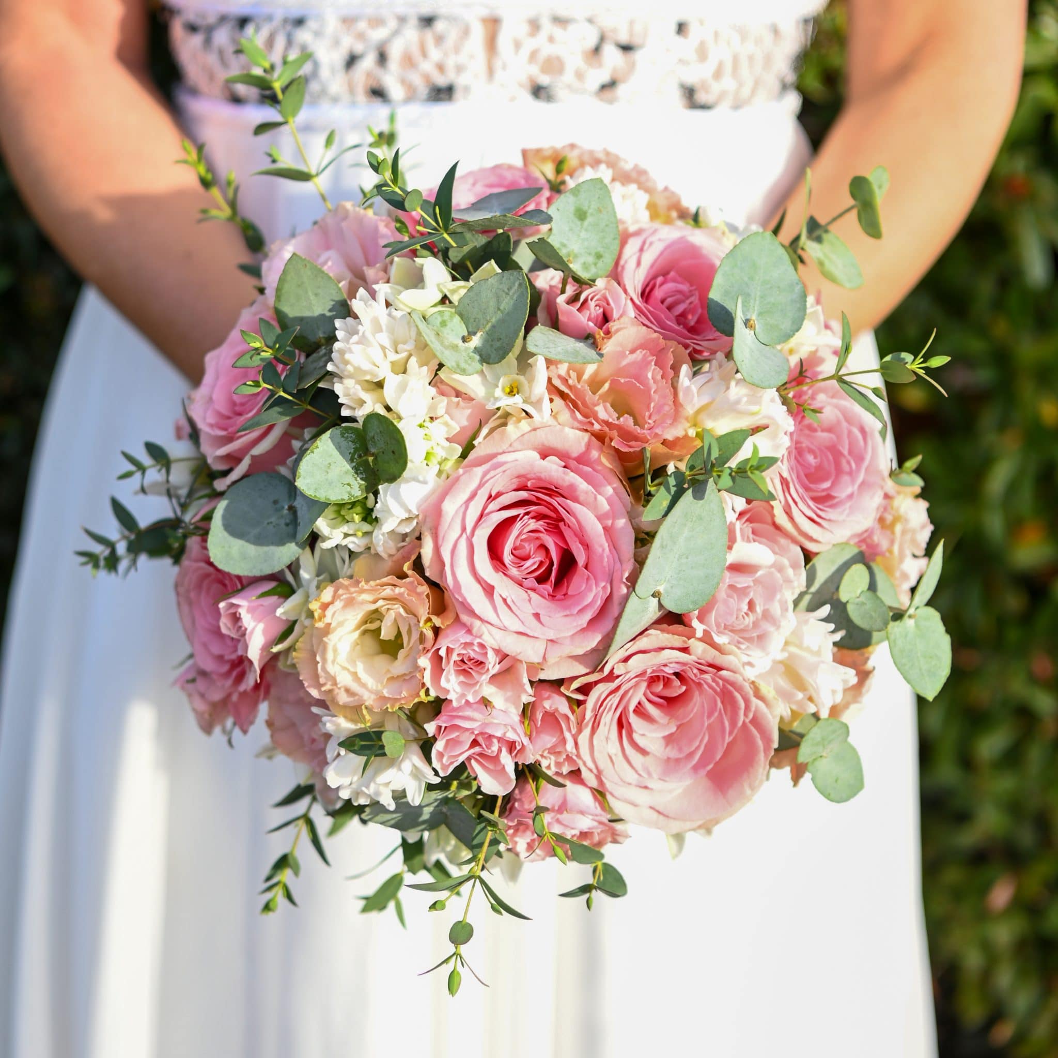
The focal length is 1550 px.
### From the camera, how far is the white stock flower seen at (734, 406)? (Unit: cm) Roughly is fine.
The depth is 52 centimeters.

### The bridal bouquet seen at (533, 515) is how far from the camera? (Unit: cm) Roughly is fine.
Looks like 51 centimeters.

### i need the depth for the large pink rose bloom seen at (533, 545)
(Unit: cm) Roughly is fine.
Maybe 51 centimeters.

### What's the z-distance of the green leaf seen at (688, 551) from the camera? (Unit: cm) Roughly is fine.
50 centimeters.

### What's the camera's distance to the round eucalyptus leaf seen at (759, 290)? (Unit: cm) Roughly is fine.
53 centimeters from the camera.

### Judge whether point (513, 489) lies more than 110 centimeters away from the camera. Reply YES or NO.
NO

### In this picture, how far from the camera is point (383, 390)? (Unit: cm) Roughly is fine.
Roughly 52 centimeters.

